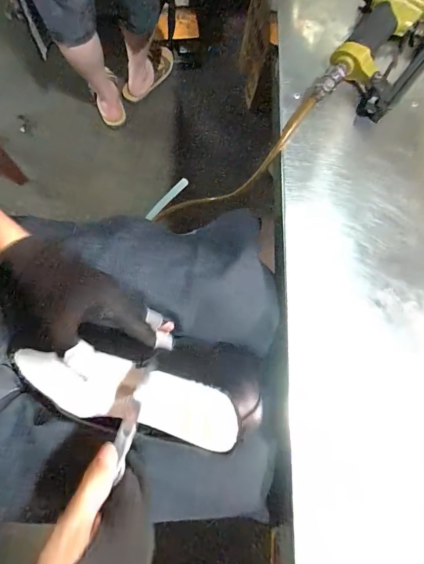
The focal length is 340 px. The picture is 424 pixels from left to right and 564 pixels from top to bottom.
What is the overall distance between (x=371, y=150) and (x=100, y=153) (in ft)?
3.708

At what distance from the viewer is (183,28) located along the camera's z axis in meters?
1.138

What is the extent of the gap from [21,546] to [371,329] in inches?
45.89

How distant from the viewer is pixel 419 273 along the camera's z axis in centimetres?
42.3

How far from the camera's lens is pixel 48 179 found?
1448 millimetres

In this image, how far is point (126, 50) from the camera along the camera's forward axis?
0.981 m

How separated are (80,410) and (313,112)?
44.5cm

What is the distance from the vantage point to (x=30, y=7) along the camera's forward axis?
713 millimetres

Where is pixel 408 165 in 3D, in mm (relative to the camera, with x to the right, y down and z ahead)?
(249, -151, 445)

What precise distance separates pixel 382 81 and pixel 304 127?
10.7 centimetres

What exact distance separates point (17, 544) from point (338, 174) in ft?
4.148

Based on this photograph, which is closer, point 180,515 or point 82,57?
point 180,515

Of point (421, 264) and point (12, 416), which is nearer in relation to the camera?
point (12, 416)

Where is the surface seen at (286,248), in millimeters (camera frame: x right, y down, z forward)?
(85, -41, 406)

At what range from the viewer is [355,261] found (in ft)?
1.314

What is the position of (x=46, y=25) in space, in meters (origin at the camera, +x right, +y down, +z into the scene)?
(-0.411, -0.638, 0.754)

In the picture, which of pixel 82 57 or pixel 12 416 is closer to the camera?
pixel 12 416

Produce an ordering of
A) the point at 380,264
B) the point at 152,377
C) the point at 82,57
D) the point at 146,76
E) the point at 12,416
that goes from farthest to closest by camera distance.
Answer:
the point at 146,76
the point at 82,57
the point at 380,264
the point at 12,416
the point at 152,377

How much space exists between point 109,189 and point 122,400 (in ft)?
3.890

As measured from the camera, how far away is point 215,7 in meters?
1.159

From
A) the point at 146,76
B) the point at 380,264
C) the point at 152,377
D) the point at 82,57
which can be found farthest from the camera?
the point at 146,76

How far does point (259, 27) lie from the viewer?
1.093m

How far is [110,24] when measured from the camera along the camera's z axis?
35.83 inches
